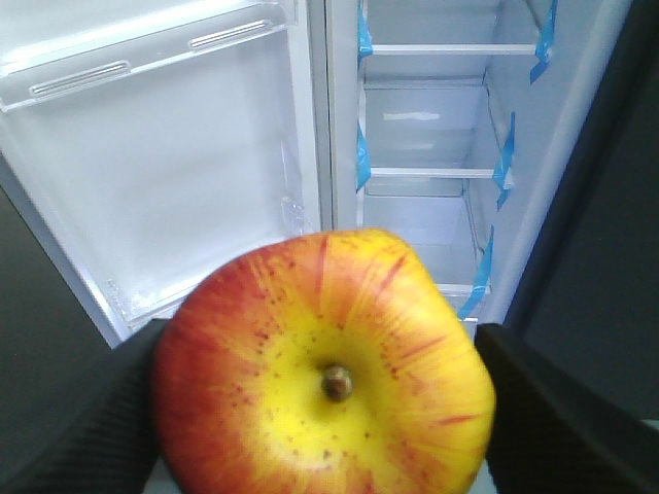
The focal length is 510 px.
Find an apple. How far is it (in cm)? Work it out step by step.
Location: (319, 369)
Edges: (153, 361), (481, 361)
Span in the image = 481 - 153 = 328 px
True span ~ 6.2 cm
Distance from the camera = focal length * true span / span in the image = 510 * 6.2 / 328 = 9.6 cm
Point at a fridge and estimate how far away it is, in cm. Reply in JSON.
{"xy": [181, 136], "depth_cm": 58.4}
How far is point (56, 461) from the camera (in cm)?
6.8
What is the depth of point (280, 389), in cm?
9.5
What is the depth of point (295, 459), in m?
0.091
